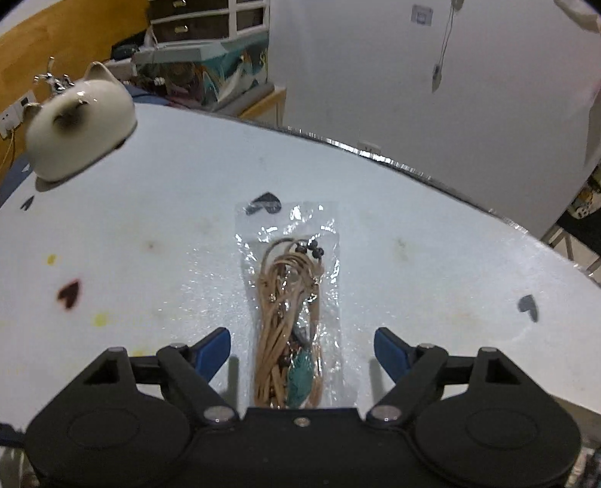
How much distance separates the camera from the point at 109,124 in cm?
28.5

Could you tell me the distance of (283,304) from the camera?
6.82 inches

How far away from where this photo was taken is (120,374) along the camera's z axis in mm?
63

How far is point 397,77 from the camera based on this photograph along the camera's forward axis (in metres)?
0.71

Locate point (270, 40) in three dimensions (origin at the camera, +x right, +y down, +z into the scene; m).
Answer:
(-0.105, -0.704, 0.797)

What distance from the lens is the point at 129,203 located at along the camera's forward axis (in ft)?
0.83

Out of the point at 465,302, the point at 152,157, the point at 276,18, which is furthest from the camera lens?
the point at 276,18

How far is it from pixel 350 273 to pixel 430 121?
0.78 m

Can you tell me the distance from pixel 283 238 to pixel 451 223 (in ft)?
0.52

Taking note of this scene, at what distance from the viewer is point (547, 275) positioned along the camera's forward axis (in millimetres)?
211

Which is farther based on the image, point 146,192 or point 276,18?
point 276,18

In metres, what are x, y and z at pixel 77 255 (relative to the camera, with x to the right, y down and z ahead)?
(-0.216, 0.007, 0.213)

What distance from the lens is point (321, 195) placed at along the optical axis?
258 mm

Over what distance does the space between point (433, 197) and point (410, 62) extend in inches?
25.52

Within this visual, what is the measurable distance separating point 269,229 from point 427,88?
2.475ft

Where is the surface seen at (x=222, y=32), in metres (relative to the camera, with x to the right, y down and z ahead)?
(-0.219, -0.596, 0.613)

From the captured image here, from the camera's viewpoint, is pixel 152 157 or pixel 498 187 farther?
pixel 498 187

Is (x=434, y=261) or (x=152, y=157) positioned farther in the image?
(x=152, y=157)

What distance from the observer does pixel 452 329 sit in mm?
184

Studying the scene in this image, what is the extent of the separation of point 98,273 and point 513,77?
3.102 feet

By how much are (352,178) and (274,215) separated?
89 millimetres

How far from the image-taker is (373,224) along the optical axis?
0.785 ft

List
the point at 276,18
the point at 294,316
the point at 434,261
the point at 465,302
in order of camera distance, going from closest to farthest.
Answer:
the point at 294,316 < the point at 465,302 < the point at 434,261 < the point at 276,18
